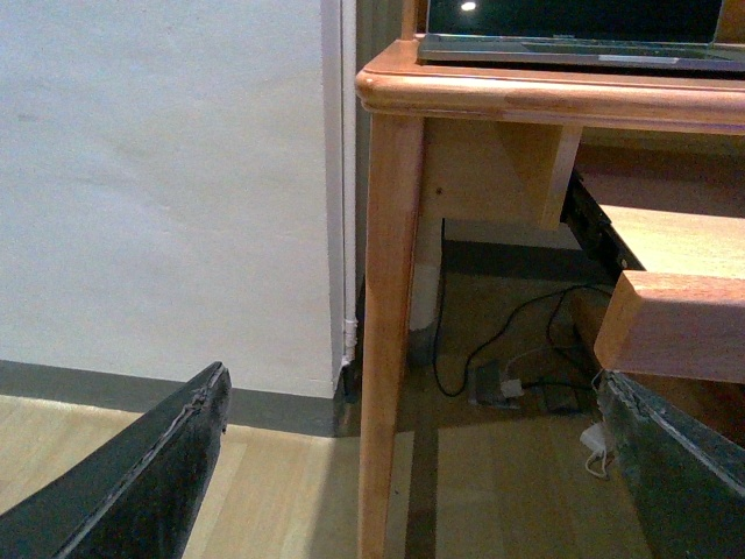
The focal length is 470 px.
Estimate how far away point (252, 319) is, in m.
0.827
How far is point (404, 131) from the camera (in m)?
0.326
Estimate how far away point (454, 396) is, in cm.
109.3
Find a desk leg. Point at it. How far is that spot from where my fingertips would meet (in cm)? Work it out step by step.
Where the fingertips would meet: pixel (412, 383), depth ~ 10.2 cm
Desk leg: pixel (397, 134), depth ~ 32.9 cm
Forward = object depth - fingertip depth = 32.9 - 10.2 = 22.7 cm
Right of the fingertips ~ 0.9 cm
Down from the fingertips ~ -12.8 cm
Distance = sqrt(forward**2 + right**2 + down**2) = sqrt(22.7**2 + 0.9**2 + (-12.8)**2) = 26.1 cm
